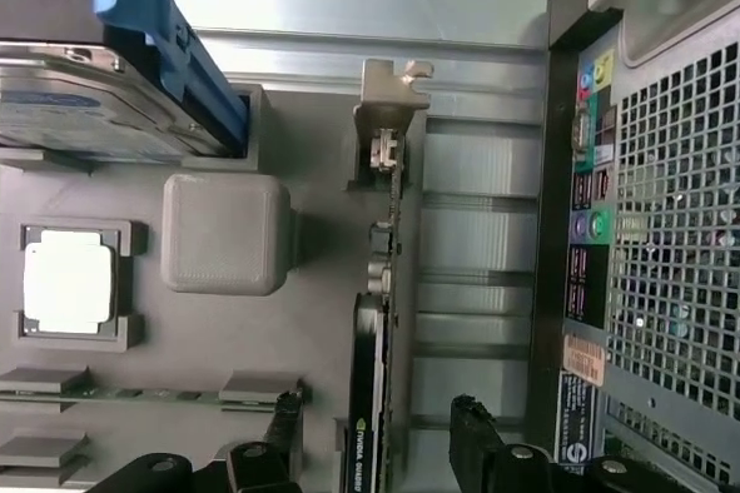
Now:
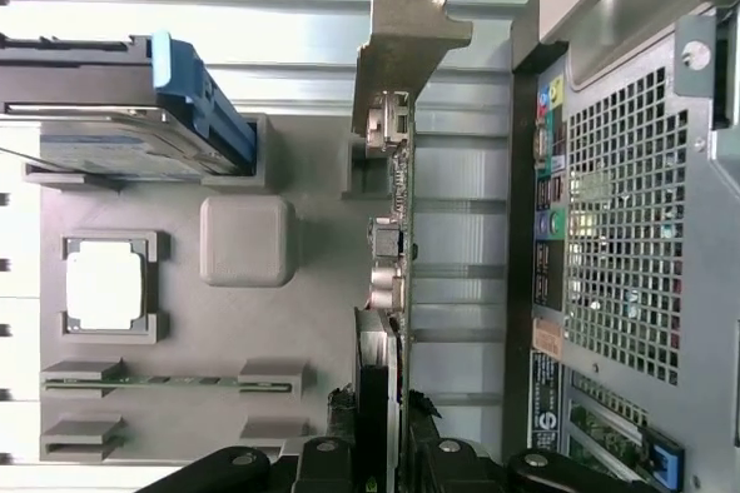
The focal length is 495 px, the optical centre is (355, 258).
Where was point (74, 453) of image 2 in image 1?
[25, 476]
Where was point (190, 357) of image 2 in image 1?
[167, 367]
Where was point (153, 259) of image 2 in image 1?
[126, 253]
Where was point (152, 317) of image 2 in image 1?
[122, 320]
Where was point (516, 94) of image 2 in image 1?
[552, 75]
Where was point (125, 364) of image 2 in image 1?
[91, 374]
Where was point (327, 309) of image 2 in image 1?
[326, 317]
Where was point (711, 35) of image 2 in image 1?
out of view
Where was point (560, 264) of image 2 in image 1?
[602, 273]
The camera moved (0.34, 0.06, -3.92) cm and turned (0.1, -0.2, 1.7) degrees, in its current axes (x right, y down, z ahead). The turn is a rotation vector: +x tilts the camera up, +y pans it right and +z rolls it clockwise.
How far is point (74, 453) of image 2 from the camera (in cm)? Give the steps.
In image 1: (25, 476)
Lens distortion: small
Corrected for the turn = (25, 476) rotated by (-0.1, 0.2, -1.7) degrees = (34, 486)
Shift in x = 34 - 74 = -40 px
Pixels from centre = 34 - 355 = -321 px
Depth = (focal length * move right - pixels from centre * move ahead) / shift = (495 * 0.34 - (-321) * (-3.92)) / (-40) = (168.3 - 1258.32) / (-40) = -1090.02 / (-40) = 27.3 cm
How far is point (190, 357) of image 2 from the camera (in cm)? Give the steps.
In image 1: (167, 367)
Lens distortion: small
Corrected for the turn = (167, 367) rotated by (-0.1, 0.2, -1.7) degrees = (172, 373)
Shift in x = 172 - 190 = -18 px
Pixels from centre = 172 - 355 = -183 px
Depth = (focal length * move right - pixels from centre * move ahead) / shift = (495 * 0.34 - (-183) * (-3.92)) / (-18) = (168.3 - 717.36) / (-18) = -549.06 / (-18) = 30.5 cm
